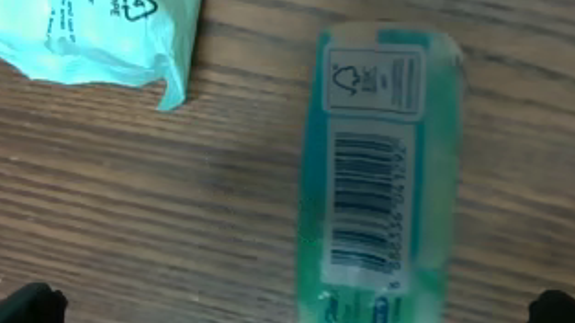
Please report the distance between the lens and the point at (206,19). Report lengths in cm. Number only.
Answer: 15.8
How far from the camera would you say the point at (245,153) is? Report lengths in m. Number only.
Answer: 0.163
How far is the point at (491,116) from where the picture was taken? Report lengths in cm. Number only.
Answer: 15.1
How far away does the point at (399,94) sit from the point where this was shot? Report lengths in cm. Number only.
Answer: 10.2
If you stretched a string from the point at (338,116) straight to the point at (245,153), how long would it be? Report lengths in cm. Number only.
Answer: 6.0
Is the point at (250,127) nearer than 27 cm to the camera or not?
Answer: Yes
